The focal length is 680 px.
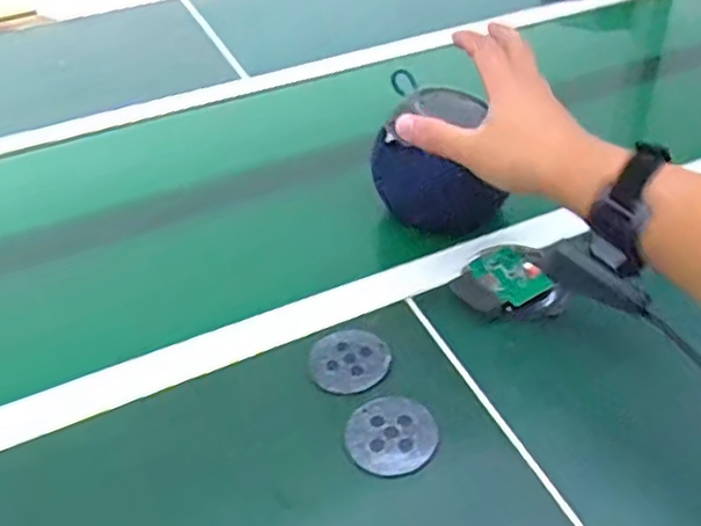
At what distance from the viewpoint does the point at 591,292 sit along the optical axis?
46.9 cm

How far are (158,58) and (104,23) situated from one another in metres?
0.102

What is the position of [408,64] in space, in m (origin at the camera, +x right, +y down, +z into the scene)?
(0.077, -0.262, 0.899)

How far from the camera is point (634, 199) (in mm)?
415

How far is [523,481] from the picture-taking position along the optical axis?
44.4cm

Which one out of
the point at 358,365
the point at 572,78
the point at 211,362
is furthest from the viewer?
the point at 572,78

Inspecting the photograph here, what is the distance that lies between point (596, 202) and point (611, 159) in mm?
30

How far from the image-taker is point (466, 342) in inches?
20.93

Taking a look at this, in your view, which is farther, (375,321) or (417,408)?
(375,321)

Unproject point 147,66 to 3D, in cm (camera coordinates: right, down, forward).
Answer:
(-33.9, -33.0, 117.1)

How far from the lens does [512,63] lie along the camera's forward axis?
1.707 ft

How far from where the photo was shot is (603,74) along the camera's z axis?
126.8 centimetres

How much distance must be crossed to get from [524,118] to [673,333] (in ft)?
0.590

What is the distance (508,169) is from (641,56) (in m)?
0.871

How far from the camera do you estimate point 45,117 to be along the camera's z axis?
4.103 feet

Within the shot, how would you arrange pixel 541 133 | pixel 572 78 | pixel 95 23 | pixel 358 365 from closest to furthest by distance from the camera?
pixel 541 133 → pixel 358 365 → pixel 95 23 → pixel 572 78

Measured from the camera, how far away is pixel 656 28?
112.4 cm

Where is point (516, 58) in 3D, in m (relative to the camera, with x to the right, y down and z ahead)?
(0.129, -0.159, 0.525)

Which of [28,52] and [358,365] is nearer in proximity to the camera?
[358,365]

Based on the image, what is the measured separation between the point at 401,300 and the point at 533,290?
0.110 m

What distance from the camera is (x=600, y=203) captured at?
16.85 inches

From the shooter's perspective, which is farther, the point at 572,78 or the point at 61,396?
the point at 572,78

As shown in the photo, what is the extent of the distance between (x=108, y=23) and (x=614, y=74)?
0.897 meters
